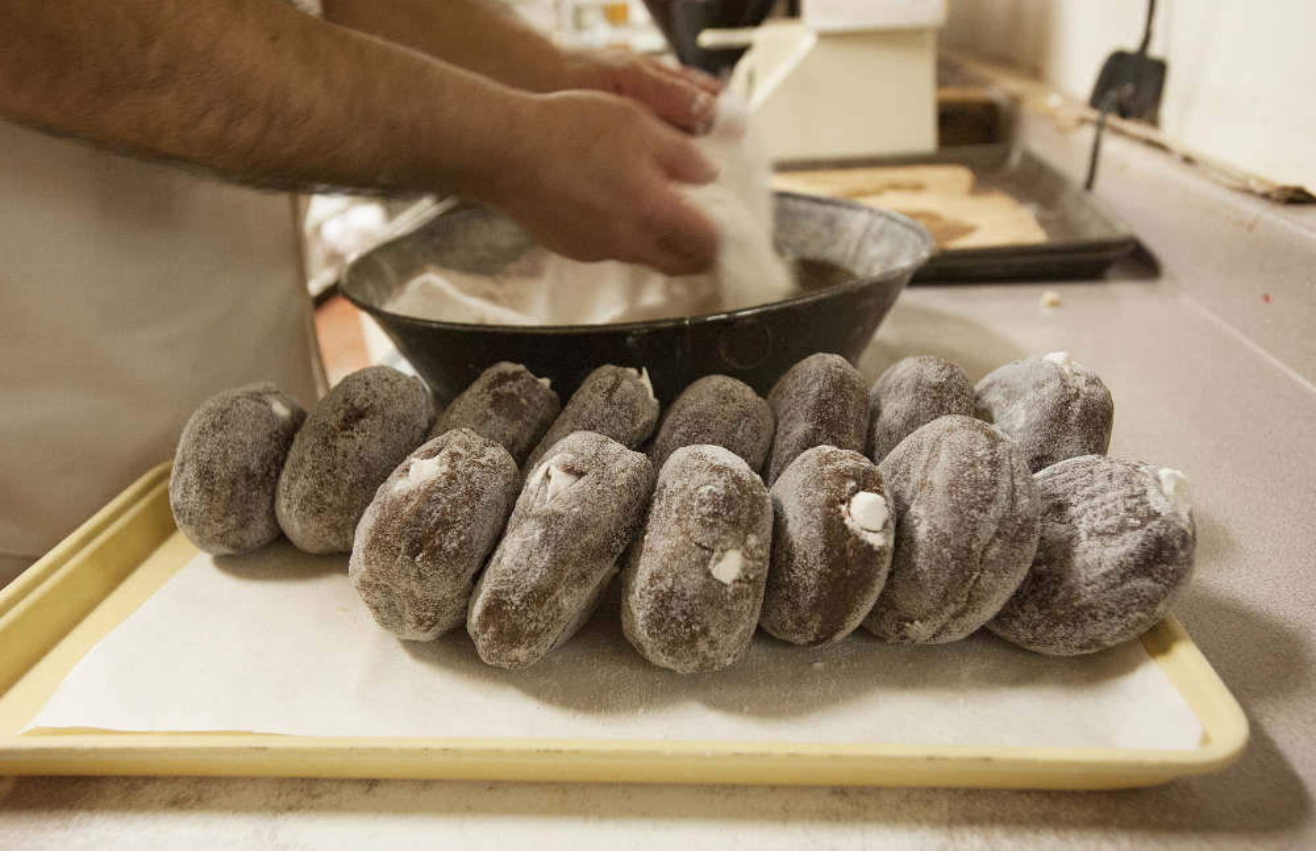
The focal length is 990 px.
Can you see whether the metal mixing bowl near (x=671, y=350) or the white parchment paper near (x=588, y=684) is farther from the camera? The metal mixing bowl.
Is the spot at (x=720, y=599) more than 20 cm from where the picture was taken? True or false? true
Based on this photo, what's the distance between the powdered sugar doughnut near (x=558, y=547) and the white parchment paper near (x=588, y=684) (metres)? About 0.071 m apart.
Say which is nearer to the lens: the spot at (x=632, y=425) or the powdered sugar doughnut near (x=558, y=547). The powdered sugar doughnut near (x=558, y=547), it seems.
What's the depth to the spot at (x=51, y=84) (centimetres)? The camera is 52.6 cm from the spot at (x=51, y=84).
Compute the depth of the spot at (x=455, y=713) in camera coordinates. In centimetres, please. About 46.7 cm.
